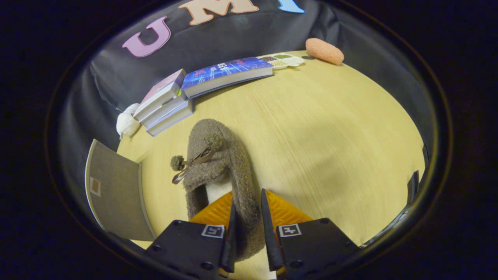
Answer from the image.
Prompt: How far away from the viewer does the shoe at (217, 167) sit?
A) 14.3 cm B) 27.2 cm
Response: A

Prompt: Using depth, how far is the surface at (235, 99) from the large blue book at (228, 73)?
A) 4.5 cm B) 9.7 cm C) 6.6 cm D) 14.1 cm
Response: B

Prompt: Camera-to-wooden table at (330, 148) range?
A) 158.5 cm B) 19.0 cm C) 78.2 cm D) 38.5 cm
Response: B

Prompt: Compute the norm of the vector from the shoe at (217, 167) to the wooden table at (330, 148).
A) 18.2 cm B) 9.1 cm C) 36.5 cm D) 4.5 cm
Response: A

Prompt: The large blue book at (228, 73) closer than 17 cm to the lens?
A) Yes B) No
Response: B

